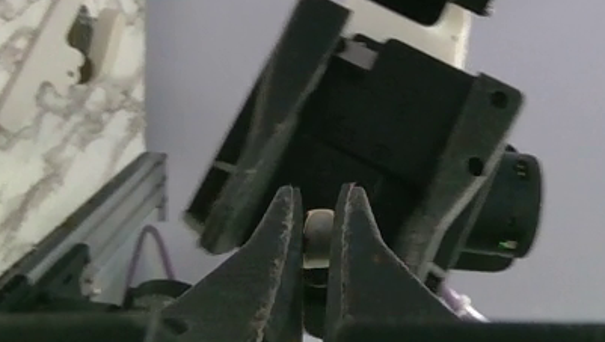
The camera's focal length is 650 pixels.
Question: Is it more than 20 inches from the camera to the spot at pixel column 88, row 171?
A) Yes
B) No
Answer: A)

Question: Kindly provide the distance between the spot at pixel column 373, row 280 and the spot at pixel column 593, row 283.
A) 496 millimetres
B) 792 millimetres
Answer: B)

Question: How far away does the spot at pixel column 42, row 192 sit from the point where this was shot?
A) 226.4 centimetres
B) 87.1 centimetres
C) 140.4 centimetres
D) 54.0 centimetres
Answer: D)

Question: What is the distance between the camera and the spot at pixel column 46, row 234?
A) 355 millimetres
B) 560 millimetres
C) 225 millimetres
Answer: B)

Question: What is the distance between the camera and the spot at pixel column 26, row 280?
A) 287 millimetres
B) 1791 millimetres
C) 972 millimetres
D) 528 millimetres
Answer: D)

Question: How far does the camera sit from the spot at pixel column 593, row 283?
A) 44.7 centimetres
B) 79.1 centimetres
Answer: B)

